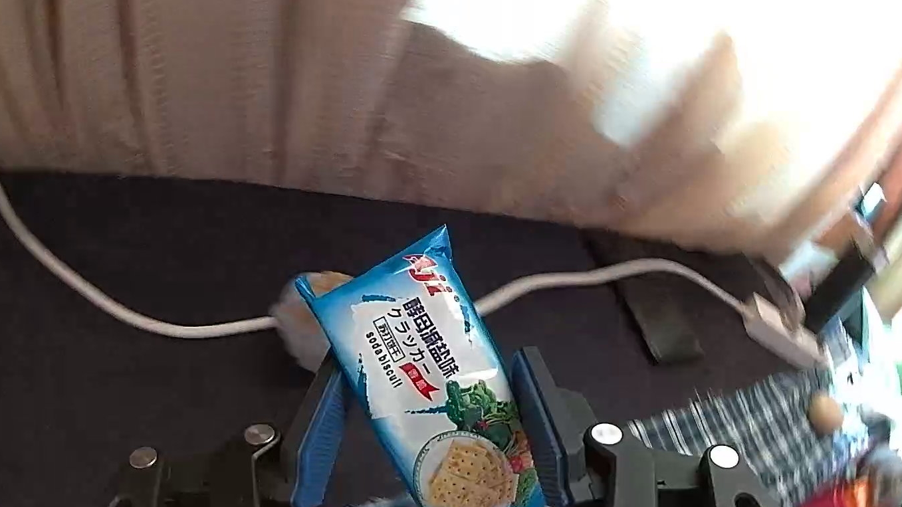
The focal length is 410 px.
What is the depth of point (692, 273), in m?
0.395
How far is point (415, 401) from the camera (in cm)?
10.3
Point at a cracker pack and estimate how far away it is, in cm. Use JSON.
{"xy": [435, 400], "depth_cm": 10.4}
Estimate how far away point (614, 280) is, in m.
0.364
